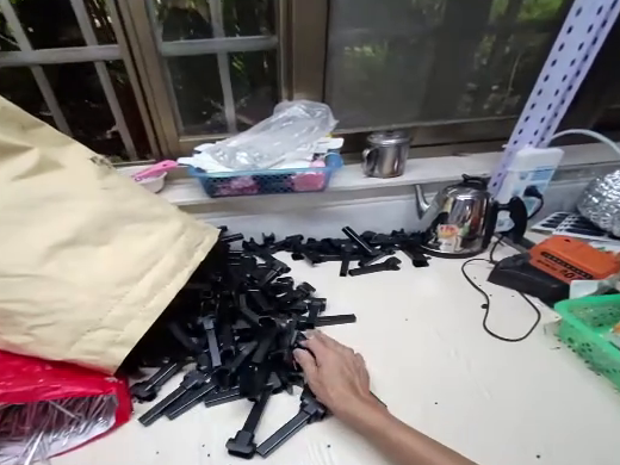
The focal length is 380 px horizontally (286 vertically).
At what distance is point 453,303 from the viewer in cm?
64.7

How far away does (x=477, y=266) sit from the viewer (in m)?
0.767

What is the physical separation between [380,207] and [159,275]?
0.546 metres

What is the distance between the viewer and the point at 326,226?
2.779ft

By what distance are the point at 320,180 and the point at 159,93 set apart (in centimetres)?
38.9

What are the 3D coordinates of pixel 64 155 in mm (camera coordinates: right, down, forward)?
(-329, -133, 511)

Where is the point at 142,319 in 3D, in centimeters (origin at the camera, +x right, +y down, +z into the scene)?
(-19.8, 13.4, 40.7)

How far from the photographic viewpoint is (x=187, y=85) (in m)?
0.841

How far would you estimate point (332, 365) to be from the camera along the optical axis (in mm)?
409

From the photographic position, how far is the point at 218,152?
725mm

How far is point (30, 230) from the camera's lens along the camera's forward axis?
0.403 meters

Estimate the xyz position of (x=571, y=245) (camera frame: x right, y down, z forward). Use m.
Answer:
(0.400, 0.038, 0.649)

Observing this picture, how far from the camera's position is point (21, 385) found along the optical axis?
1.039 feet

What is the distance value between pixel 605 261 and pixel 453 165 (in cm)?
38.2

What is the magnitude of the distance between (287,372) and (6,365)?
0.345 meters

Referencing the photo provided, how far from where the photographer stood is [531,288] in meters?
0.673

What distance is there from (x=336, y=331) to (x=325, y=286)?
0.130 m

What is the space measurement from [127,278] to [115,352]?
0.386 feet
